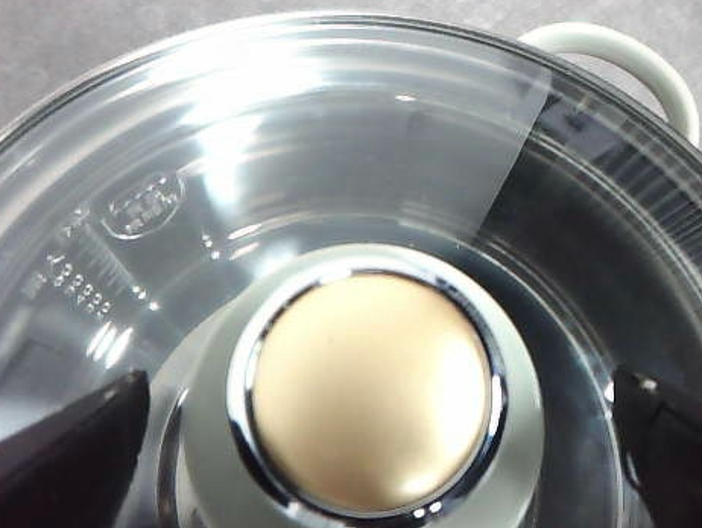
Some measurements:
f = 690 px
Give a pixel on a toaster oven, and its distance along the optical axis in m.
I don't see the toaster oven anywhere in the frame.
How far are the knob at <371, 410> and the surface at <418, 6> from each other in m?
Roughly 0.315 m.
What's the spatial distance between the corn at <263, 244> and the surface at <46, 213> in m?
I'd need a view that shows the corn, and this one doesn't.
